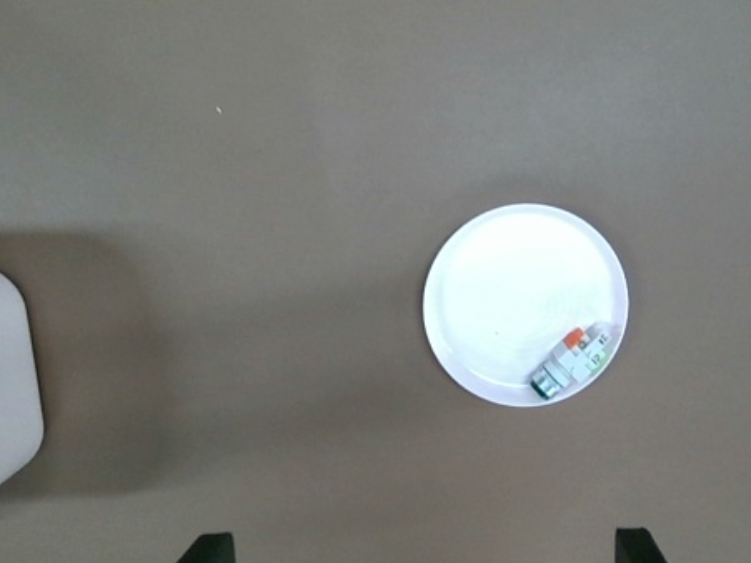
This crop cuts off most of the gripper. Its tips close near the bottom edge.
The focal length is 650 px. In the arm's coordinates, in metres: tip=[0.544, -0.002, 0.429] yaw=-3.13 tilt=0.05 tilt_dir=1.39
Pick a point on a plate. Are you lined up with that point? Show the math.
Plate: at (525, 275)
Going straight down, the gripper lands at: (456, 296)
Offset right in the picture ~ 0.063 m
Offset up in the picture ~ 0.017 m
Picture right, in the arm's axes = (cos(yaw), sin(yaw)) = (cos(-3.13), sin(-3.13)) = (-1.000, -0.012)
Picture up, in the arm's axes = (-sin(yaw), cos(yaw)) = (0.012, -1.000)
Move = offset right * picture right + offset up * picture up = 0.063 * (-1.000, -0.012) + 0.017 * (0.012, -1.000) = (-0.063, -0.018) m
Goal = tip + move = (0.544, -0.002) + (-0.063, -0.018) = (0.481, -0.020) m
Length of the move = sqrt((-0.063)**2 + (-0.018)**2) = 0.066 m
Lined up (within 0.02 m)? 0.066 >= 0.02, so no
